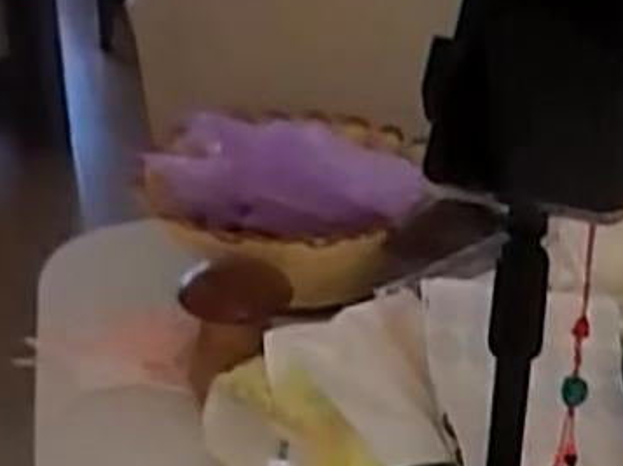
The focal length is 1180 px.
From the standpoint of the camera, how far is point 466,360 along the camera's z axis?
60.1 cm

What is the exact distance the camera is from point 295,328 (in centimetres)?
61.8

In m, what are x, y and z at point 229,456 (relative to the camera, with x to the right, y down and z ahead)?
(-0.043, 0.118, 0.630)

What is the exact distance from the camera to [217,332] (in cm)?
64.9

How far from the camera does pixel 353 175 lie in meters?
0.77

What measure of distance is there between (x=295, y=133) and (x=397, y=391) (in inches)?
9.79

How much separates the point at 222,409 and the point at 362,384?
0.08 m

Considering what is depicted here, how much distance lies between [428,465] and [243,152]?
0.30 m

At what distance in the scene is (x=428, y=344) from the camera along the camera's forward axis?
629 millimetres

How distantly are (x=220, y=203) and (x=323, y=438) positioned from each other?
0.896 feet

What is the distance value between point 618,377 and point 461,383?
0.376ft

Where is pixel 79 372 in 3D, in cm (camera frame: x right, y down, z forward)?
(-14.1, 8.5, 73.4)

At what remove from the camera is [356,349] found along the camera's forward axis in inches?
23.61

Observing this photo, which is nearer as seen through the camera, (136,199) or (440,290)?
(440,290)

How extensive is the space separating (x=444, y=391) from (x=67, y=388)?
0.25 m

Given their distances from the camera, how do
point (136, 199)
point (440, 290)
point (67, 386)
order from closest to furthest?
point (440, 290), point (67, 386), point (136, 199)

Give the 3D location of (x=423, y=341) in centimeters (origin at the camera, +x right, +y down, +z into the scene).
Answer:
(6.0, 5.8, 62.9)

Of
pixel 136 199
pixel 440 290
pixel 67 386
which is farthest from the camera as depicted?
pixel 136 199

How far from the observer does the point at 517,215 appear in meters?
0.48

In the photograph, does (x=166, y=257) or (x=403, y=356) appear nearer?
(x=403, y=356)

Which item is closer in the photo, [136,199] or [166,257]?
[166,257]

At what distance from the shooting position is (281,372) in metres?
0.60

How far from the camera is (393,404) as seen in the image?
592mm
